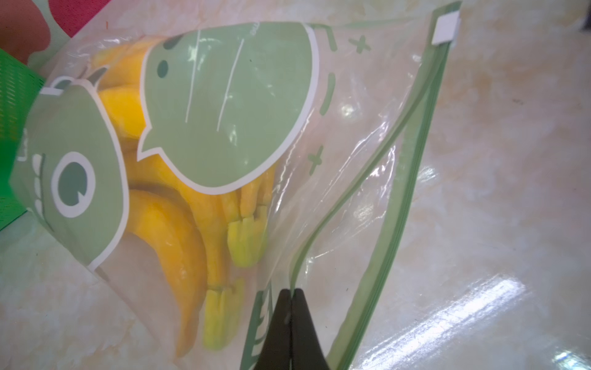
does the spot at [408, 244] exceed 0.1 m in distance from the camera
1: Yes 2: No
1
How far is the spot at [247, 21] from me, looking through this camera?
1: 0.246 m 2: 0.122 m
1
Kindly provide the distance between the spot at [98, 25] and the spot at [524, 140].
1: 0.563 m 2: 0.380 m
1
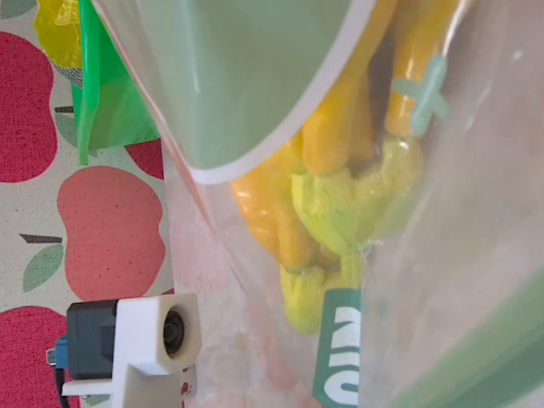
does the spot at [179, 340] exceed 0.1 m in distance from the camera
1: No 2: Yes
2
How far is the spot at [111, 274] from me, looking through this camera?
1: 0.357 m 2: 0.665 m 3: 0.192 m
2
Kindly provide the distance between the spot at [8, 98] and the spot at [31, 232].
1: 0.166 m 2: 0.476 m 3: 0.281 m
1
